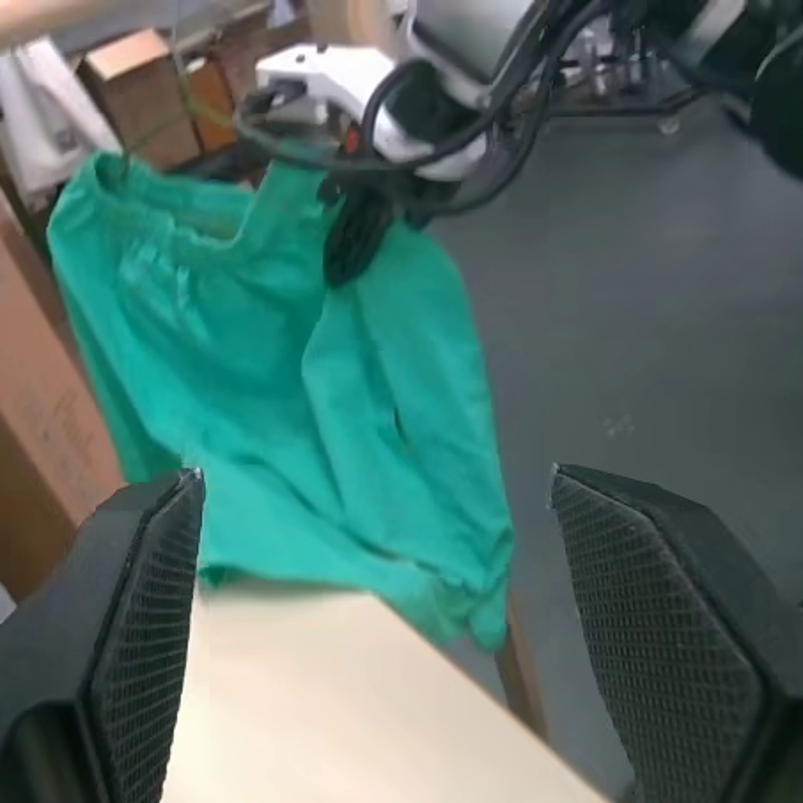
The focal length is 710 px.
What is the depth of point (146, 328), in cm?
41.4
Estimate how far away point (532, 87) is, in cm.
31.3
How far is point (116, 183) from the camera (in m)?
0.383
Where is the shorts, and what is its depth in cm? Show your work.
Pixel: (286, 406)
Edges: (115, 446), (483, 354)
Size in the image = √((483 − 115)² + (446 − 354)²) = 379 px
Actual size ≈ 23.3 cm
Distance from the camera = focal length × actual size ÷ size in the image = 710 × 23.3 ÷ 379 = 43.6 cm
